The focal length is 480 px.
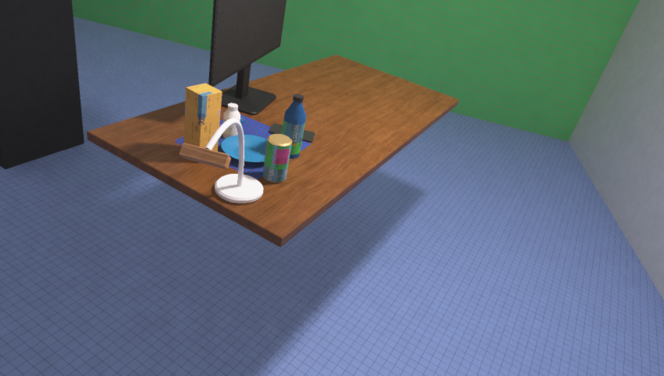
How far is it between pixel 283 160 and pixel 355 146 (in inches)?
15.58

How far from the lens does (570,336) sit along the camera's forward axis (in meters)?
2.276

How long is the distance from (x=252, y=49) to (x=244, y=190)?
65.5 cm

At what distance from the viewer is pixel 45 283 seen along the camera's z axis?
6.351 feet

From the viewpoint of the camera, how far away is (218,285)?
211.3 centimetres

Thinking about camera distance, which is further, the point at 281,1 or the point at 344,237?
the point at 344,237

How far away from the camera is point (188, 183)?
1227mm

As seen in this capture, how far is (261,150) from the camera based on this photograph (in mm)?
1441

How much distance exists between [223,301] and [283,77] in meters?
0.988

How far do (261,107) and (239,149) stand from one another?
1.886 ft

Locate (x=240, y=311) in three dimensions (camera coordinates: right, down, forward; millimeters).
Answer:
(-386, 521, 2013)

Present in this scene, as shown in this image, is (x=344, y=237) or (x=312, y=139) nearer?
(x=312, y=139)

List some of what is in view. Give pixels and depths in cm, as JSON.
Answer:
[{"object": "can", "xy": [276, 158], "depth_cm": 126.4}, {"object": "bottle", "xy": [294, 124], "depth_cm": 138.2}, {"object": "monitor", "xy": [243, 45], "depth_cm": 156.4}, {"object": "box", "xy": [202, 114], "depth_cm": 124.7}]

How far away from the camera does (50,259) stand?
2.050m

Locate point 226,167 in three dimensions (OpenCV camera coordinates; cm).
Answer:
(-20.0, -3.9, 90.6)

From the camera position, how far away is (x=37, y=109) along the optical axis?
2.525 meters

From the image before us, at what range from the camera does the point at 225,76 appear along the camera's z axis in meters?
1.500

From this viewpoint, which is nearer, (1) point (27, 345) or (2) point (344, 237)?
(1) point (27, 345)
